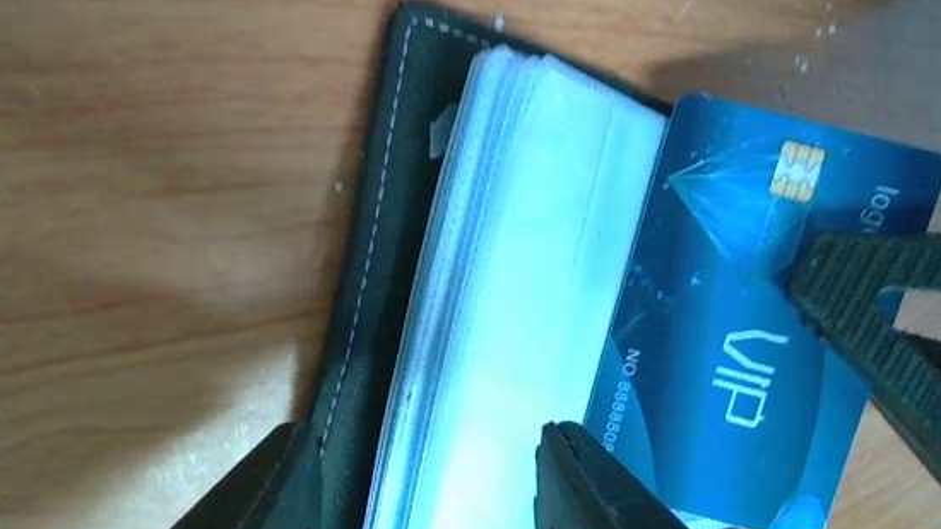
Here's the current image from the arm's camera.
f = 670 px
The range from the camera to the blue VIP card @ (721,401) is 13.5 cm.
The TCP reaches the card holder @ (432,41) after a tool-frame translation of 0.1 cm right, 5.1 cm up and 4.3 cm forward.
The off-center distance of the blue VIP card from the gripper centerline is 6.0 cm right.
